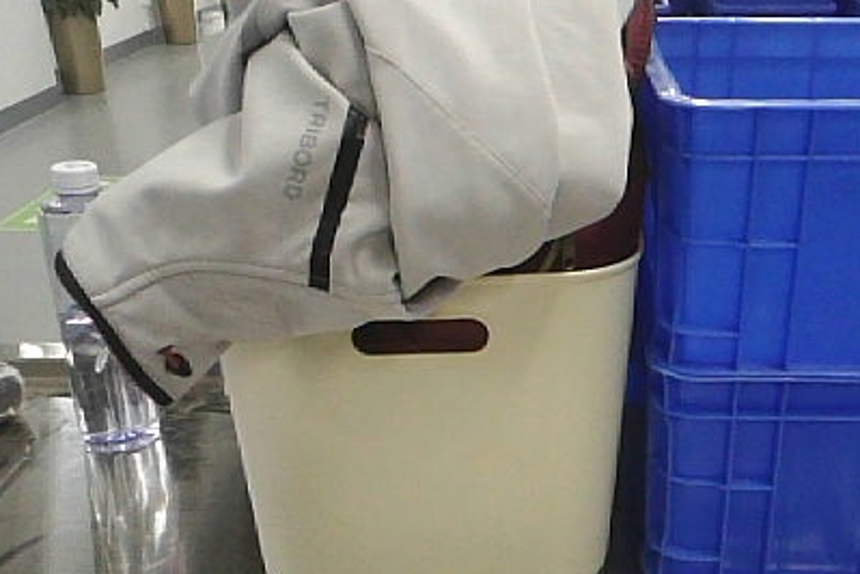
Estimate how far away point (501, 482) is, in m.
0.643
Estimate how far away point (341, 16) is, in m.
0.476
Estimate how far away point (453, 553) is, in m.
0.664
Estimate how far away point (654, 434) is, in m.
0.683
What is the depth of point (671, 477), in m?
0.669
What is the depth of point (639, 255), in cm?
62.9
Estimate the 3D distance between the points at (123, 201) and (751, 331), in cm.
34.1
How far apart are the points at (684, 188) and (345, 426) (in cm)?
23.6
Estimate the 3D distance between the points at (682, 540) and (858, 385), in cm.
15.3
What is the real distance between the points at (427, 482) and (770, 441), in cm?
20.9
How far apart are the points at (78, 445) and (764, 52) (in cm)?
65.2
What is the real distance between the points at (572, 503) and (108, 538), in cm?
35.7
